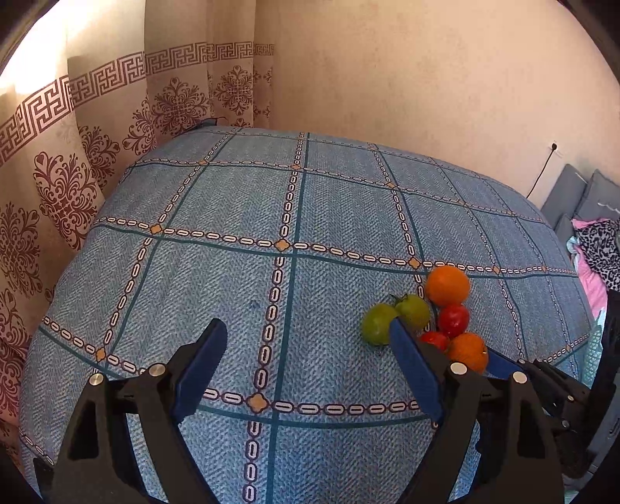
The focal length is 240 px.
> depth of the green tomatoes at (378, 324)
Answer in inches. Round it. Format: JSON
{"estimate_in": 6}
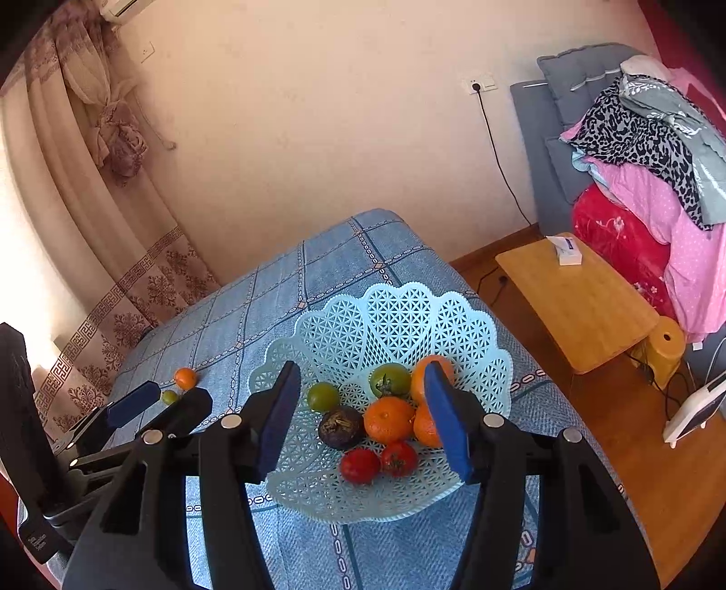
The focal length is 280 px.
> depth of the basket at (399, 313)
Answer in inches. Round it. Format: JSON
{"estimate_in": 11}
